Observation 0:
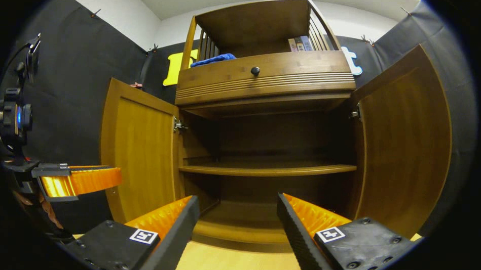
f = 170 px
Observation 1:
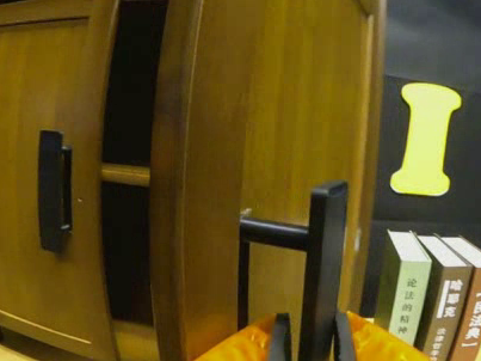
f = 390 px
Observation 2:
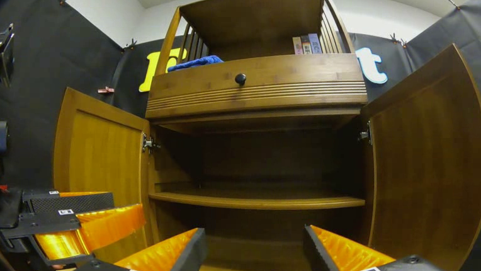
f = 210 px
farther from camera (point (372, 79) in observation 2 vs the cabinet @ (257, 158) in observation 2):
Point (372, 79) in observation 2.
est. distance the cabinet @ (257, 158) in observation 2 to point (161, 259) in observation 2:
480mm.
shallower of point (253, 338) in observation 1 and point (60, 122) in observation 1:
Point (253, 338) in observation 1.
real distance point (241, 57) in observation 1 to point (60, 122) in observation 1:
212mm.
